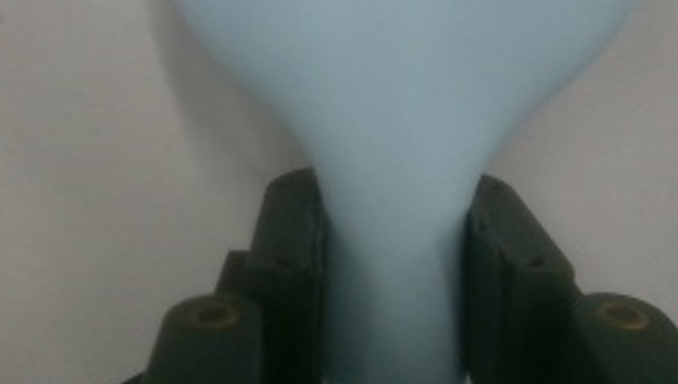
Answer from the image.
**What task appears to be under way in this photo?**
The gripper appears to be grasping an object by its narrow part, perhaps to pick it up or move it.

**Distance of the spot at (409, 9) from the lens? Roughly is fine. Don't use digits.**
seventy-nine millimetres

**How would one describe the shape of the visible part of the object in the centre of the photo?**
It is narrow at the bottom and flares out smoothly into a much wider section at the top.

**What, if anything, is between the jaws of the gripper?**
A smooth, pale blue object

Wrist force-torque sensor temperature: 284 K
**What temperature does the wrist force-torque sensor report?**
284 K

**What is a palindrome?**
A palindrome is a word or phrase that reads the same forwards and backwards.

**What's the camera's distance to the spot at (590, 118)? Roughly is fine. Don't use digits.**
one hundred twenty-one millimetres

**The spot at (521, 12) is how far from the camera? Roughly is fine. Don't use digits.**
eighty-one millimetres

